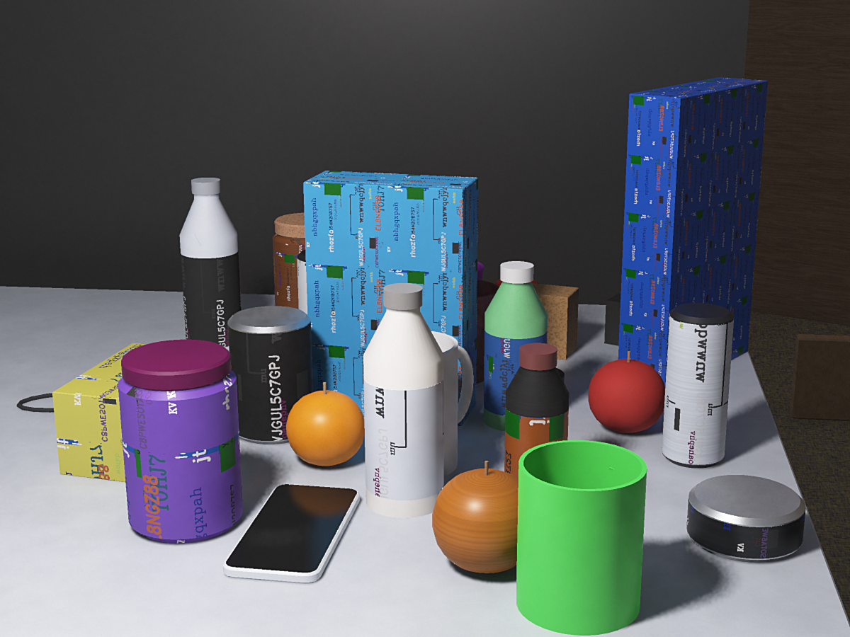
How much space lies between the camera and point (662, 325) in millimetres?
1236

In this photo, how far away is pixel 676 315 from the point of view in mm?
1062

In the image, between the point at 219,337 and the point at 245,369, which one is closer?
the point at 245,369

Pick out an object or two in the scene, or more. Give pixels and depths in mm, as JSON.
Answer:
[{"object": "box", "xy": [690, 209], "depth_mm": 1223}]

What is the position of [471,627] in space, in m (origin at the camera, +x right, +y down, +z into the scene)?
(0.031, 0.204, 0.840)

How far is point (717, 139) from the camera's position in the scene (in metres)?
1.241

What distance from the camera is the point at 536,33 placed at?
160.9 centimetres

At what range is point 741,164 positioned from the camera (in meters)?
1.290

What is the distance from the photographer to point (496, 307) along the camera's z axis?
114.9cm

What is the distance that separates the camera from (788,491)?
95.8 cm

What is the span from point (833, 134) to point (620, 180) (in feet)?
7.281

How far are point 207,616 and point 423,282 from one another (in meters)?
0.403

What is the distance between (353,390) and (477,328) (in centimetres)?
14.9

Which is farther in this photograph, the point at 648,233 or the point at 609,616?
the point at 648,233

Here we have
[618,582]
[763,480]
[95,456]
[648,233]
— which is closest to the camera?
[618,582]

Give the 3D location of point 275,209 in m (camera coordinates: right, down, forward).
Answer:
(-0.202, -0.147, 1.718)

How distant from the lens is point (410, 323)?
0.968 meters

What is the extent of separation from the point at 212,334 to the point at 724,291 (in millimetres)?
538
